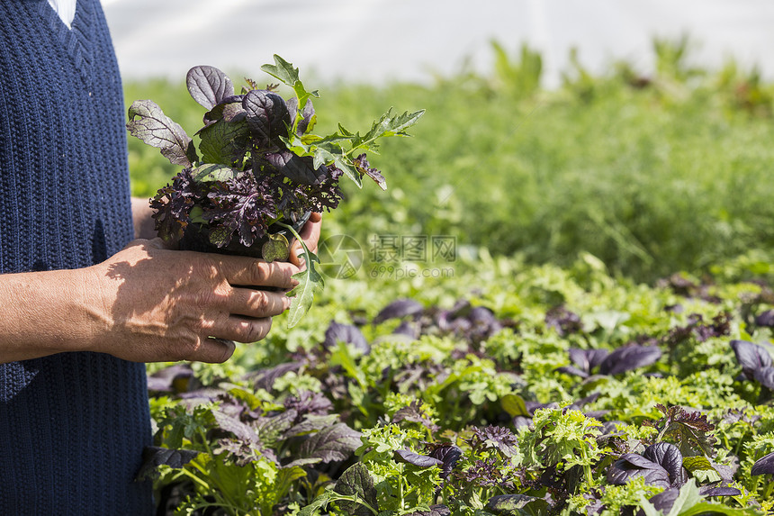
The breadth of the arugula leaf near (304, 284) is about 2.5 cm.
The direct distance between the bunch of leafy greens near (254, 167) and the purple lettuce leaf near (238, 210) works out to 4.9 cm.
Measured across, the purple lettuce leaf near (238, 210) comes to 6.0 cm.
The width across the bunch of leafy greens works out to 22.6 cm.
